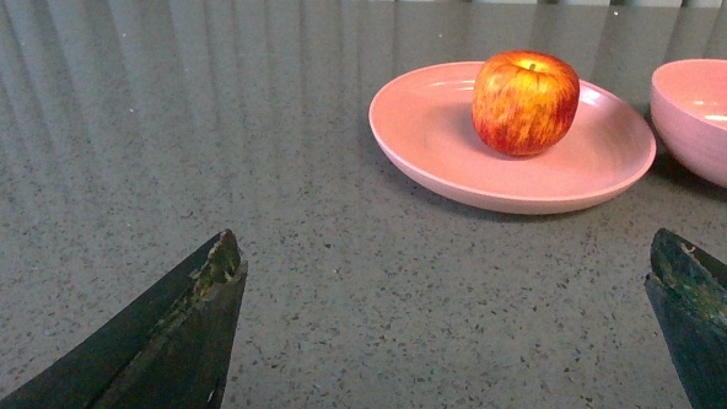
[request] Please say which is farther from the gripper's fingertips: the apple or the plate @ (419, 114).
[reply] the plate
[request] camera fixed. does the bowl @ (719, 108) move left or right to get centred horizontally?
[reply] left
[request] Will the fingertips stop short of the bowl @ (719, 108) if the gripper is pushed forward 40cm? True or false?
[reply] false
